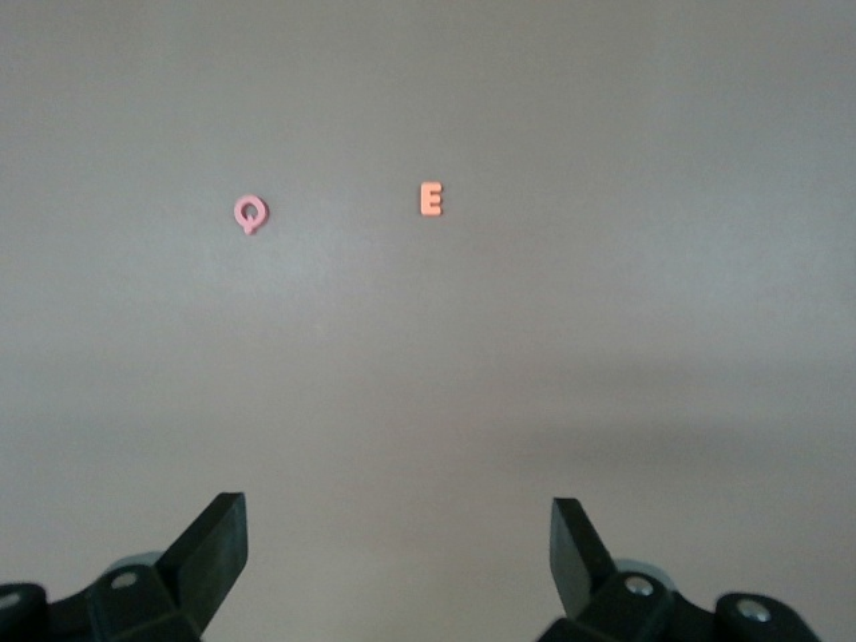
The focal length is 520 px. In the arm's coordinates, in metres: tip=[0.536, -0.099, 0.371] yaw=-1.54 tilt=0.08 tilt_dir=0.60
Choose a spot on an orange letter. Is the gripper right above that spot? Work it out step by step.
Orange letter: pixel (432, 190)
Spot straight below the gripper: (438, 377)
Offset right in the image ≈ -0.002 m
Offset up in the image ≈ 0.193 m
Image right, in the arm's axes = (cos(yaw), sin(yaw)) = (cos(-1.54), sin(-1.54)) = (0.031, -1.000)
Image up, in the arm's axes = (-sin(yaw), cos(yaw)) = (1.000, 0.031)
Move = offset right × image right + offset up × image up = -0.002 × (0.031, -1.000) + 0.193 × (1.000, 0.031) = (0.193, 0.008) m
Target = tip + move = (0.536, -0.099) + (0.193, 0.008) = (0.729, -0.091) m
Distance to move = √(0.193² + 0.008²) = 0.193 m
Lined up (within 0.02 m)? 0.193 ≥ 0.02, so no
